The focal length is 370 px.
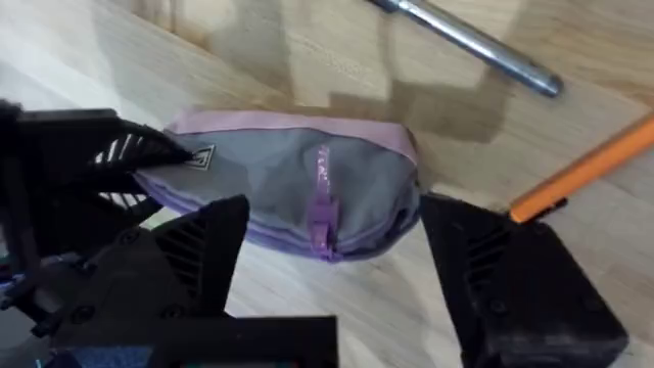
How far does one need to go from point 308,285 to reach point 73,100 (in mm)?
329

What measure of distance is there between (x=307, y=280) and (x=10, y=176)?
267 mm

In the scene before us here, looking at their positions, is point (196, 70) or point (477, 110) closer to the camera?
point (477, 110)

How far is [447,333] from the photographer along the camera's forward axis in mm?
344

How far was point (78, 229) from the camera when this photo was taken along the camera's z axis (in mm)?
237

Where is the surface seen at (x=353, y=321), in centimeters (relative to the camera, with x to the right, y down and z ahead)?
(2.3, 15.2, 39.6)

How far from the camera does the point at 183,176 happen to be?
0.262m

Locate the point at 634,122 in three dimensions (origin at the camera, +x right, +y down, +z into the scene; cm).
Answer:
(15.9, -3.0, 19.6)

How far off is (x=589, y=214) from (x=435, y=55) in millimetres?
136

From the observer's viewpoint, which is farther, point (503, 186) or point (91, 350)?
point (503, 186)

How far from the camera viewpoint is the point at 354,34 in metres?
0.237

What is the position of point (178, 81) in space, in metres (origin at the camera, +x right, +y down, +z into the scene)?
(-0.134, -0.085, 0.327)

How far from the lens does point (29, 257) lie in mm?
217

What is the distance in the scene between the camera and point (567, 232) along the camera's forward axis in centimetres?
24.3

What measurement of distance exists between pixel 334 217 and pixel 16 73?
1.494 ft

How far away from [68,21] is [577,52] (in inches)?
16.25

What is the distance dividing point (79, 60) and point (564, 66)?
41.7 cm

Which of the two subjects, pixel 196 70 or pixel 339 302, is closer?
pixel 196 70

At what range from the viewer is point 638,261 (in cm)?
23.2

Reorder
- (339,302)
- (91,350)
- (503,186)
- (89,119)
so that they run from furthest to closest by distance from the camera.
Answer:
(339,302)
(503,186)
(89,119)
(91,350)

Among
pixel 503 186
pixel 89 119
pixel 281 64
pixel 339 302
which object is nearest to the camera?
pixel 89 119

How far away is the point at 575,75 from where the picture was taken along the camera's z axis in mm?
197

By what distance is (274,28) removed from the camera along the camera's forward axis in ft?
0.853
